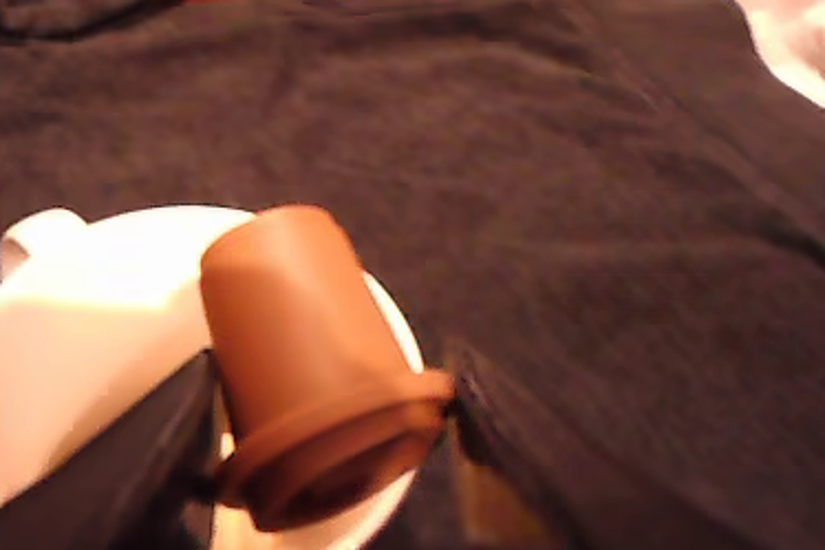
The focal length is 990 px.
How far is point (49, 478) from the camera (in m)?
0.094
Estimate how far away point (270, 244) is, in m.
0.130
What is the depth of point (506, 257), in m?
0.302
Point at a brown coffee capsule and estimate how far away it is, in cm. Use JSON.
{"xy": [331, 411], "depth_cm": 11.0}
